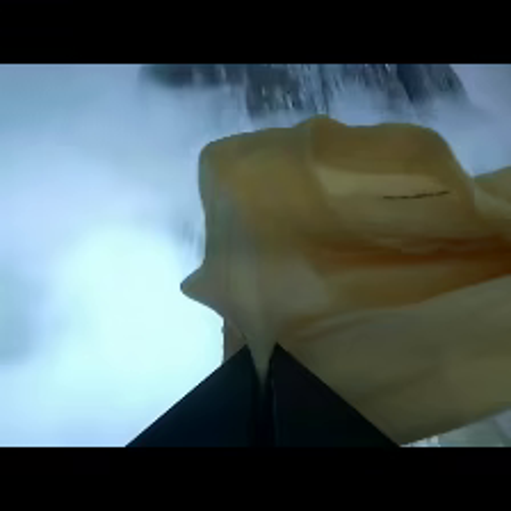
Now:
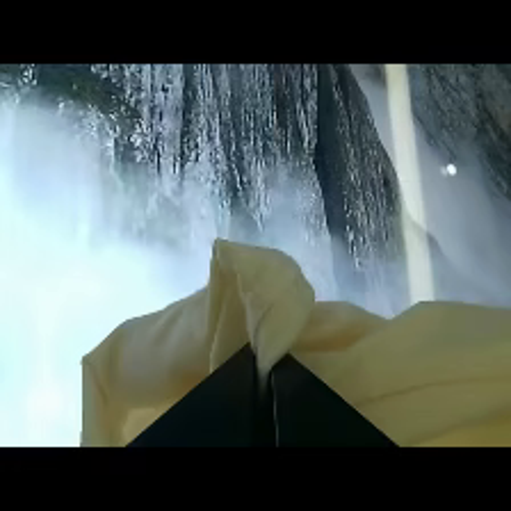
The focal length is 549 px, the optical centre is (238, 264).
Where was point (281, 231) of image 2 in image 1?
[355, 113]
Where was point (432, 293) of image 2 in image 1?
[485, 131]
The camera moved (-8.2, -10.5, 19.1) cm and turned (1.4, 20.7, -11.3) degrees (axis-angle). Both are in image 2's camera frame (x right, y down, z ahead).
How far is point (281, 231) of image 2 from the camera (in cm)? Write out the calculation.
Match in image 1: (355, 113)
Lens distortion: small
With the camera's turn undone = (355, 113) rotated by (-1.4, -20.7, 11.3) degrees = (181, 136)
Shift in x = 181 − 281 = -100 px
Pixels from centre = 181 − 238 = -57 px
Depth = (focal length × move right − pixels from centre × move ahead) ÷ shift = (549 × (-8.2) − (-57) × 19.1) ÷ (-100) = (-4501.8 − (-1088.7)) ÷ (-100) = -3413.1 ÷ (-100) = 34.1 cm
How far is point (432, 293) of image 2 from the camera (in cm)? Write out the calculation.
Match in image 1: (485, 131)
Lens distortion: small
With the camera's turn undone = (485, 131) rotated by (-1.4, -20.7, 11.3) degrees = (290, 184)
Shift in x = 290 − 432 = -142 px
Pixels from centre = 290 − 238 = 52 px
Depth = (focal length × move right − pixels from centre × move ahead) ÷ shift = (549 × (-8.2) − 52 × 19.1) ÷ (-142) = (-4501.8 − 993.2) ÷ (-142) = -5495 ÷ (-142) = 38.7 cm
